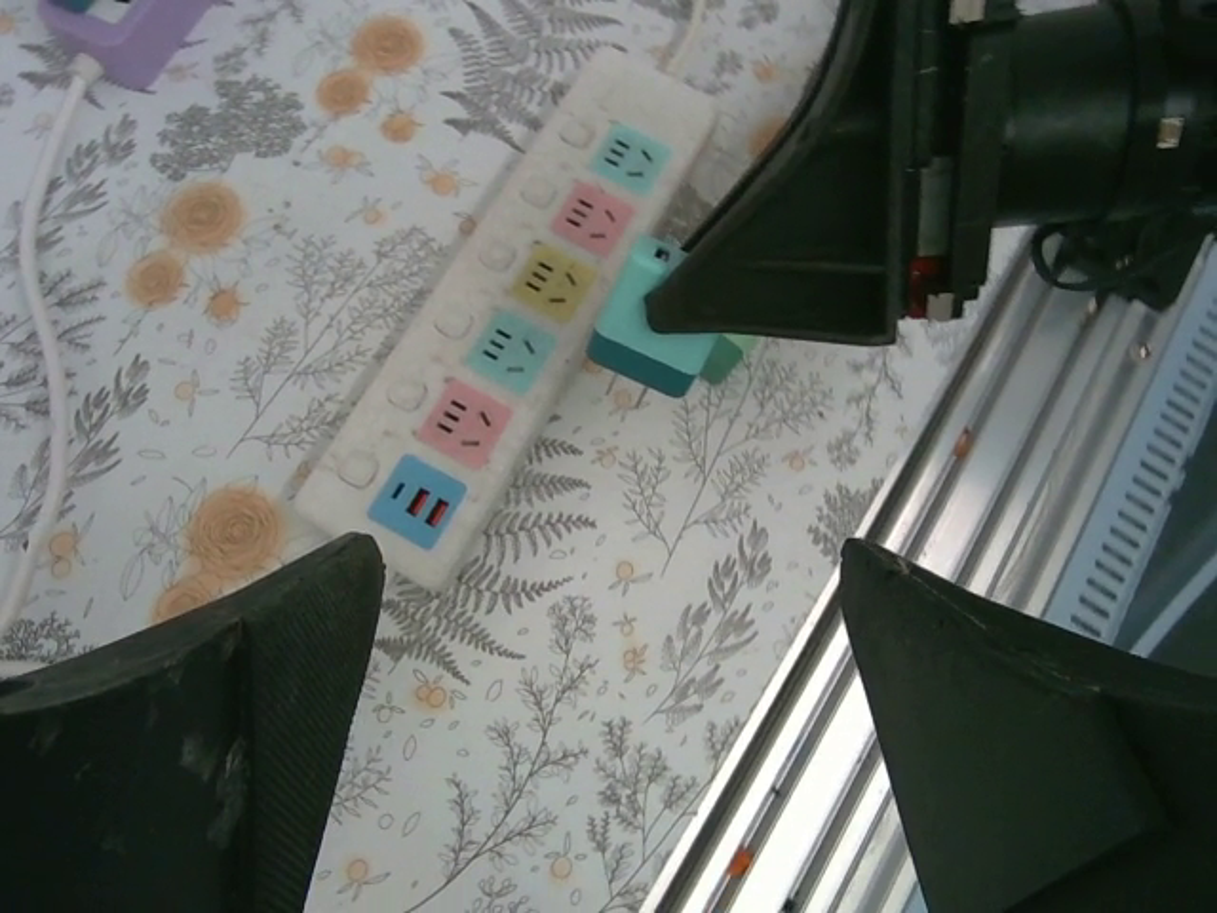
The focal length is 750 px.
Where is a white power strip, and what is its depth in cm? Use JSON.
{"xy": [421, 465], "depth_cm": 34.1}
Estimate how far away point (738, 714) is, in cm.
35.6
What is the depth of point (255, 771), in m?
0.098
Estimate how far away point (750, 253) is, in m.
0.232
